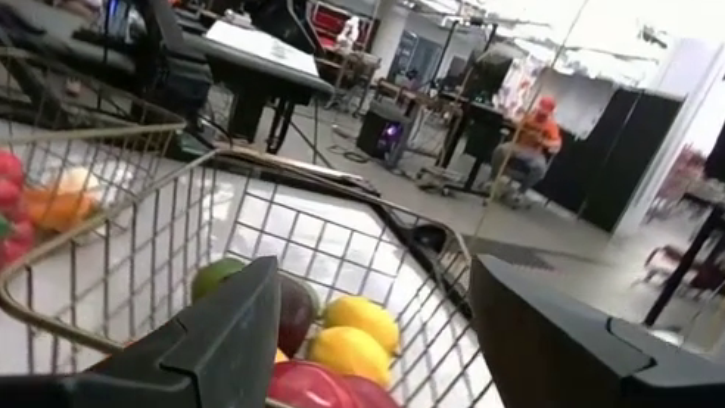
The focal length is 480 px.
What's the camera's distance to point [640, 25]? 4.47m
Is point [656, 83] in excess of 10m from the lens? Reply YES or NO. NO
How much farther from the viewer is point [690, 8] than point [237, 364]? 4.21m
Would point [531, 170] be more than 2m from the camera in this shot? Reply YES or NO. YES
As seen in the photo, which lies farther from the camera: point [291, 301] or point [456, 108]? point [456, 108]
In the actual world, point [237, 364] is how far from point [656, 83]? 5.23m
